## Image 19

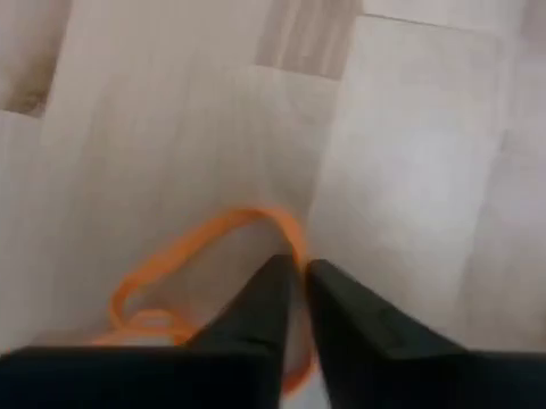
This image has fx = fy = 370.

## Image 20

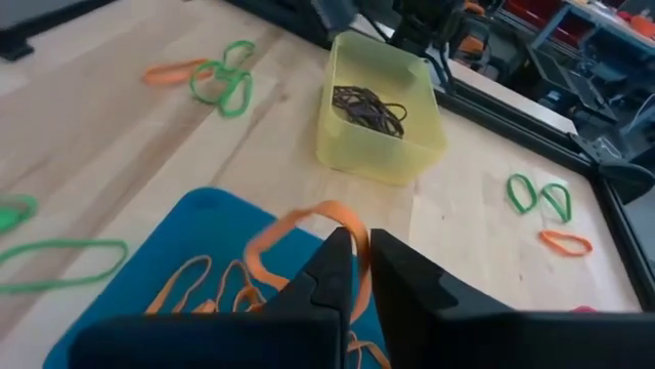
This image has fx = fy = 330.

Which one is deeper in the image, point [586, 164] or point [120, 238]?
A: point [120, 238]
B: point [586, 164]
B: point [586, 164]
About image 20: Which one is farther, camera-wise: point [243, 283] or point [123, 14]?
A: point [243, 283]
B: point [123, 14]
B: point [123, 14]
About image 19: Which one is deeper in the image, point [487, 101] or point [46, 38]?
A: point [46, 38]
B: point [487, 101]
A: point [46, 38]
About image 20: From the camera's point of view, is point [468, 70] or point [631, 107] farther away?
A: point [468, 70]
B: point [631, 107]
B: point [631, 107]
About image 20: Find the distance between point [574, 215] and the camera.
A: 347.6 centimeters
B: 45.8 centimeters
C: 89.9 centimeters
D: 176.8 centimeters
B: 45.8 centimeters
